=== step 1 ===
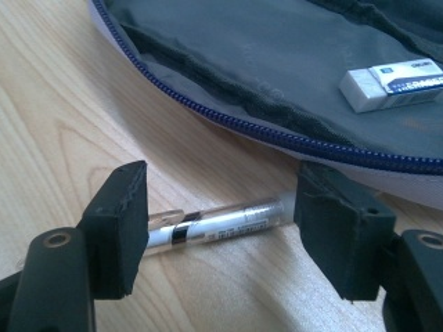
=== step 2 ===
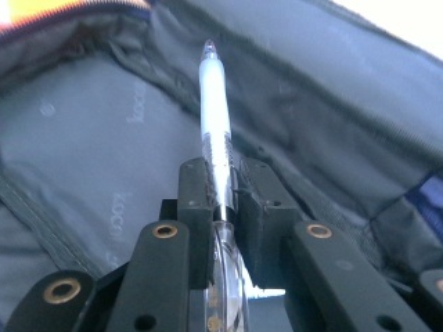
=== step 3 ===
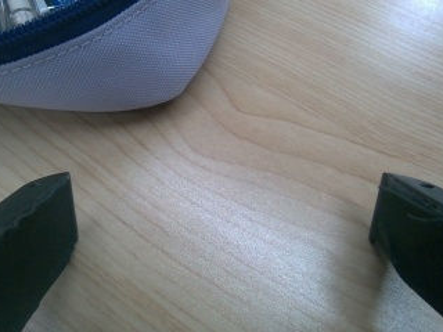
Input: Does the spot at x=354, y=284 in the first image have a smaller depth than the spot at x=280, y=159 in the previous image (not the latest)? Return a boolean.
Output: True
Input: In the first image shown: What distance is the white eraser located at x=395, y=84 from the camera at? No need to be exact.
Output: 14 centimetres
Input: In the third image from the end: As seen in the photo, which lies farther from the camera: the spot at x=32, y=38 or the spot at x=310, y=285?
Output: The spot at x=32, y=38
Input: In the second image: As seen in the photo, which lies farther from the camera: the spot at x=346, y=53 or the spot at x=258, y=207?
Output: The spot at x=346, y=53
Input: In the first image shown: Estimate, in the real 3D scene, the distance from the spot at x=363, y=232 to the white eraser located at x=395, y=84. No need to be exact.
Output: 9 centimetres
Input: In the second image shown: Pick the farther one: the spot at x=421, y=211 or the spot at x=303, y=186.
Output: The spot at x=303, y=186
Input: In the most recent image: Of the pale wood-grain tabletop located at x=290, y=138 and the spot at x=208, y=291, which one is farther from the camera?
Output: The pale wood-grain tabletop located at x=290, y=138
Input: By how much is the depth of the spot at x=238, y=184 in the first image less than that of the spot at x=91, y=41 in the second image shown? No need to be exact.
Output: 4 centimetres
